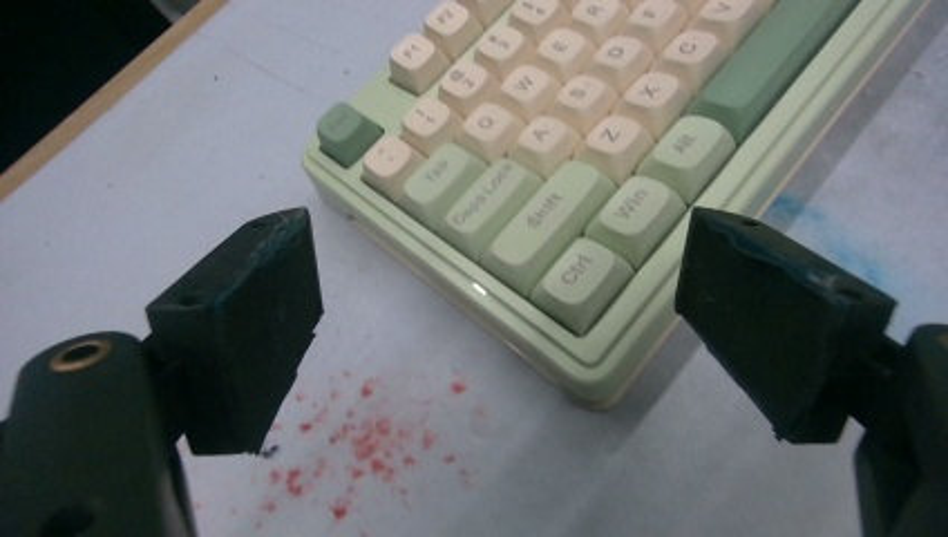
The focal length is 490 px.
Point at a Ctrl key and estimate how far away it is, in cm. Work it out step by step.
Location: (573, 294)
Endpoints: (555, 317), (608, 250)
Span in pixels = √((608 - 555)² + (317 - 250)²) = 85 px
Physical span ≈ 2.1 cm
Depth = focal length × physical span / span in pixels = 490 × 2.1 / 85 = 12.1 cm
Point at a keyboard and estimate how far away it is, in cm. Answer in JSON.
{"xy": [555, 119], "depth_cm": 14.8}
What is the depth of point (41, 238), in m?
0.276
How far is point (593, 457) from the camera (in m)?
0.128
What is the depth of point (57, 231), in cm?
27.4
